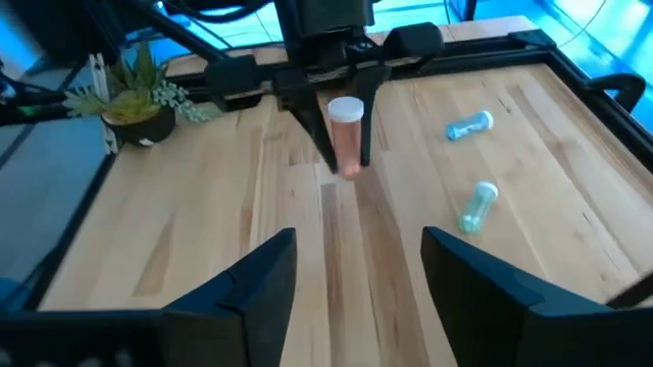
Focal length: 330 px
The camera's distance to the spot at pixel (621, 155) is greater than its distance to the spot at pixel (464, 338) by 345 millimetres.
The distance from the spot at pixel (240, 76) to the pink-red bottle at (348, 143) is 94 millimetres.
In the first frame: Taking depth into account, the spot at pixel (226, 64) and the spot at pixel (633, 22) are 3087 millimetres apart.
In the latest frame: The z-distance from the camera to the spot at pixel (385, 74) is 269 millimetres.
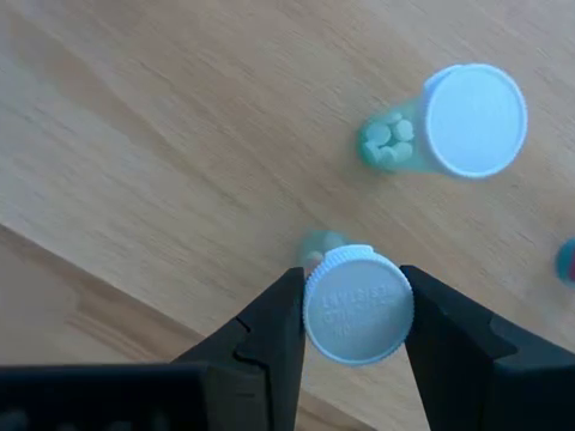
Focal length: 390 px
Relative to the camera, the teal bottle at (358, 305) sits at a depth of 86 millimetres.
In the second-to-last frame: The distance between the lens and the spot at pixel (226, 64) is 243 millimetres.
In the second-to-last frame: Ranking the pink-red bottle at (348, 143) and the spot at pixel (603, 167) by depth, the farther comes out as the spot at pixel (603, 167).
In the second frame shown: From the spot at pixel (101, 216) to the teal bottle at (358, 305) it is 97 millimetres.
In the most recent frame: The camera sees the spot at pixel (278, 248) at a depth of 146 millimetres.
